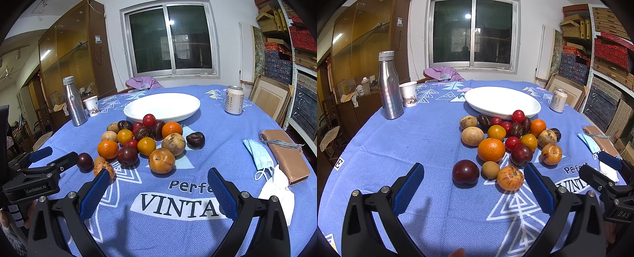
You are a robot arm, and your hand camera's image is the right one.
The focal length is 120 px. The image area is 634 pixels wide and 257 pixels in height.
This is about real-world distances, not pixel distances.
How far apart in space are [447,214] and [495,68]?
1.609 m

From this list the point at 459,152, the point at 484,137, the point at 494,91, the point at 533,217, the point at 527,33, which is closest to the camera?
the point at 533,217

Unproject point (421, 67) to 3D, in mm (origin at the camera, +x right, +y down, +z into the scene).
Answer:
(-655, -784, 1283)

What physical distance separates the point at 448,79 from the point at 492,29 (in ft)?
3.116

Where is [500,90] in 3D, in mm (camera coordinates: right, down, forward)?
(114, -168, 486)

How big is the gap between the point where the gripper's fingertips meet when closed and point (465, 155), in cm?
9.8

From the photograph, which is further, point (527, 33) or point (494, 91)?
point (527, 33)

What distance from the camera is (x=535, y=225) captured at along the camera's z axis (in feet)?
0.357

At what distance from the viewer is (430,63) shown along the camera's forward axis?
1.374m

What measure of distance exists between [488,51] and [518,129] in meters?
1.525

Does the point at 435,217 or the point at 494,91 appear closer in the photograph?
the point at 435,217

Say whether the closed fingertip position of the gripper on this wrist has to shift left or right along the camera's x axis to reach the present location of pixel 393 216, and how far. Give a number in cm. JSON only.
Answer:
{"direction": "left", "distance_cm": 4.1}

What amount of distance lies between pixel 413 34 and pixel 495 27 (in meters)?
1.039

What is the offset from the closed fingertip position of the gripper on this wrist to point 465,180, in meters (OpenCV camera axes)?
(-0.010, 0.034, 0.028)

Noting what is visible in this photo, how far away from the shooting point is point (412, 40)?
1037mm

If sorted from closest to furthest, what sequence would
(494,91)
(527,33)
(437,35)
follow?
(494,91) → (527,33) → (437,35)

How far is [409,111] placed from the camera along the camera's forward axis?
0.372 m

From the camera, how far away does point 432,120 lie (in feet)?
1.067

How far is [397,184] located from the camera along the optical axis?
0.070m

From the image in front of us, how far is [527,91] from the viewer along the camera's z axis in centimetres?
56.8

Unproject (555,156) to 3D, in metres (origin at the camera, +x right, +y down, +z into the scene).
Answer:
(0.151, 0.048, 0.185)

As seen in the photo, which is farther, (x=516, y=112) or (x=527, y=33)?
(x=527, y=33)

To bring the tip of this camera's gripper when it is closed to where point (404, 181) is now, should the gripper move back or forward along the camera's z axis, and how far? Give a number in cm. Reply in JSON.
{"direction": "back", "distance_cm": 5.6}

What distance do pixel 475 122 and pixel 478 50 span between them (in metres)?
1.475

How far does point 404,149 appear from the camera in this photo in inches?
8.95

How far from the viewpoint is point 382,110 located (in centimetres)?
36.6

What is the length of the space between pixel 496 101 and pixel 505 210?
0.363m
